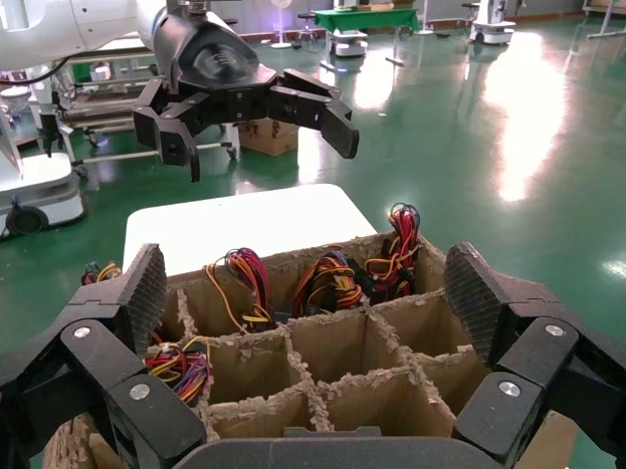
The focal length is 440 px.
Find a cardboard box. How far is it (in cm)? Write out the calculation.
Position in the image: (266, 135)
Edges: (240, 129), (297, 144)
Span in the image = √((297 - 240)² + (144 - 129)²) = 59 px
Actual span ≈ 40.9 cm
Distance from the camera = focal length · actual span / span in the image = 440 · 40.9 / 59 = 305.0 cm
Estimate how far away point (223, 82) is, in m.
0.324
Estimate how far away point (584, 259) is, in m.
1.994
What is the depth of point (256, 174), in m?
2.827
